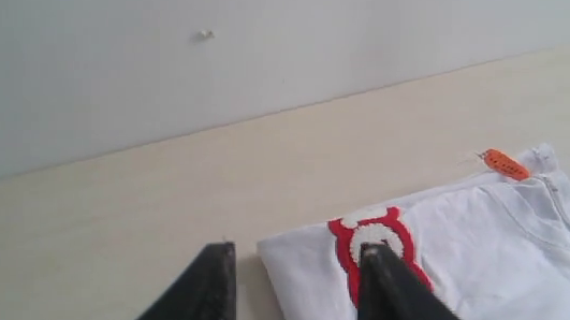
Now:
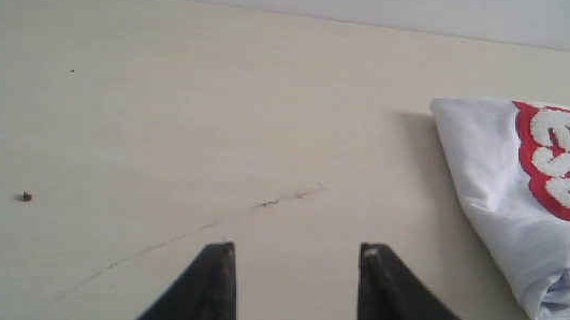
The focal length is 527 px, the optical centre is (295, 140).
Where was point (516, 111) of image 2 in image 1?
[334, 239]
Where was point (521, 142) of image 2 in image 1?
[347, 274]
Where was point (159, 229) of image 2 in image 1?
out of view
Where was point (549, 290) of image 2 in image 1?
out of view
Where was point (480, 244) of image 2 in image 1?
out of view
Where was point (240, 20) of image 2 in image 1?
[34, 198]
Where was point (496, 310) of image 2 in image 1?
out of view
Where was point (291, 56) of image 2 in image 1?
[102, 231]
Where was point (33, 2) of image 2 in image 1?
out of view
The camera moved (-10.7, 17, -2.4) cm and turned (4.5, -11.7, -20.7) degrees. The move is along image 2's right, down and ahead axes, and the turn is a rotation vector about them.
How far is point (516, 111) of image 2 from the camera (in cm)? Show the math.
In image 1: (334, 239)
Lens distortion: small
With the camera's turn undone = (334, 239) rotated by (-4.5, 11.7, 20.7) degrees = (397, 313)
Shift in y = 313 - 111 = 202 px
Pixels from centre = 313 - 140 = 173 px
Depth = (focal length * move down - pixels from centre * move ahead) / shift = (527 * 17 - 173 * (-2.4)) / 202 = (8959 - (-415.2)) / 202 = 9374.2 / 202 = 46.4 cm
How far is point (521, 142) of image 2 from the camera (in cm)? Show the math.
In image 1: (347, 274)
Lens distortion: small
With the camera's turn undone = (347, 274) rotated by (-4.5, 11.7, 20.7) degrees = (397, 354)
Shift in y = 354 - 142 = 212 px
Pixels from centre = 354 - 140 = 214 px
Depth = (focal length * move down - pixels from centre * move ahead) / shift = (527 * 17 - 214 * (-2.4)) / 212 = (8959 - (-513.6)) / 212 = 9472.6 / 212 = 44.7 cm
